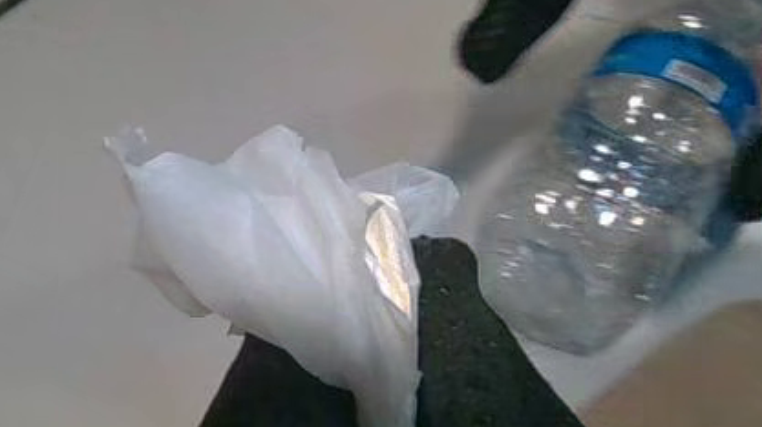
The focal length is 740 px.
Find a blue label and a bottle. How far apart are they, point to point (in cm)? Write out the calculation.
Blue label: at (680, 59), depth ≈ 20.3 cm
Bottle: at (598, 219), depth ≈ 20.0 cm
Difference in the image plane ≈ 5.0 cm
Depth difference = 20.3 - 20.0 = 0.3 cm
Total distance = sqrt(difference in the image plane^2 + depth difference^2) = sqrt(5.0^2 + 0.3^2) = 5.0 cm
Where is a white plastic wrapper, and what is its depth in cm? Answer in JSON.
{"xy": [262, 241], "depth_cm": 6.5}
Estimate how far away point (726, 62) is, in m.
0.204
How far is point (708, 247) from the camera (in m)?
0.210
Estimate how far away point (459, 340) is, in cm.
6.6
